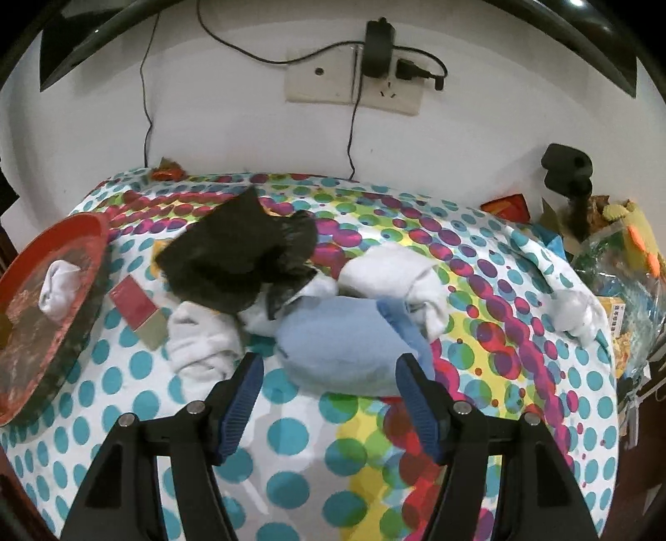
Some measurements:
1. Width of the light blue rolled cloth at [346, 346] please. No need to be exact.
Close to 6 centimetres.
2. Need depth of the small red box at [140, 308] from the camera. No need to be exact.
The depth is 15 centimetres.
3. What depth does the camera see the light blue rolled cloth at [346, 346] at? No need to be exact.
Looks like 13 centimetres.
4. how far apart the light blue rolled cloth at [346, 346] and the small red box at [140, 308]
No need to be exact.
Best guess: 15 centimetres.
